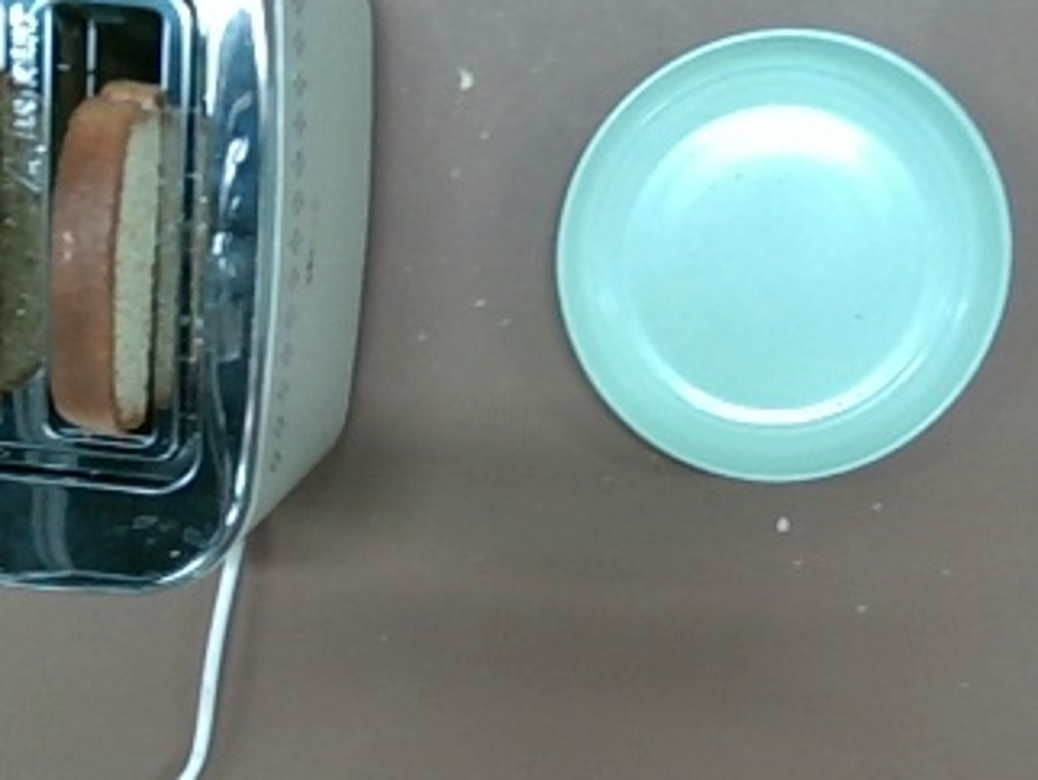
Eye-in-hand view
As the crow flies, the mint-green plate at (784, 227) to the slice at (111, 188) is 30.7 cm.
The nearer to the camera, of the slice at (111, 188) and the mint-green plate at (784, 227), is the slice.
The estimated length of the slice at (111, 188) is 10.6 cm.
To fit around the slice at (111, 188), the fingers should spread 3.3 cm.
